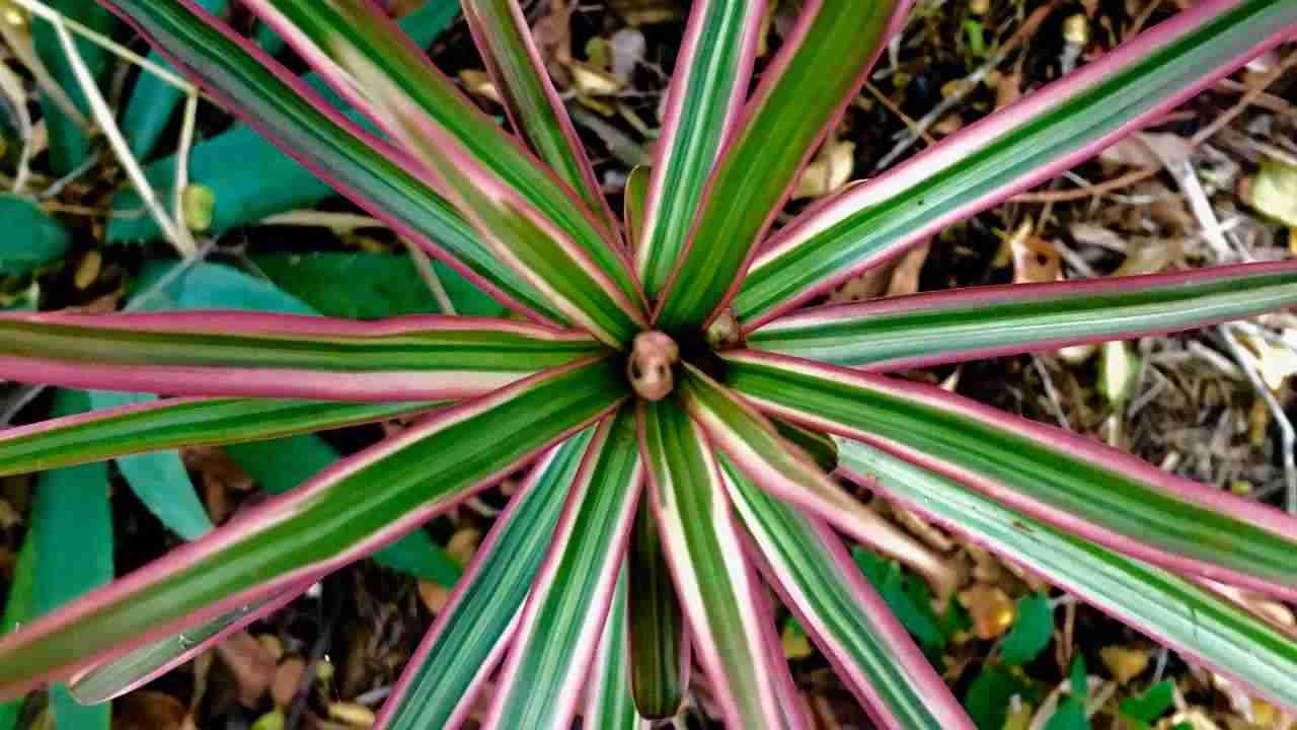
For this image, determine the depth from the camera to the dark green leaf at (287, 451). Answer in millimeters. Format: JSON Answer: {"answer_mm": 649}
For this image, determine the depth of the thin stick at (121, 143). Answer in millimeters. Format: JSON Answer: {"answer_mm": 645}
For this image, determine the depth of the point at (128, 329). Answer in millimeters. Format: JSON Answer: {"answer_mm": 387}
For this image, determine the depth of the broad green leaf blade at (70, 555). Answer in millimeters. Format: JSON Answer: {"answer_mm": 623}
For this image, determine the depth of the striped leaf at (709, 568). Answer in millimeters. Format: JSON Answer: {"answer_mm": 417}
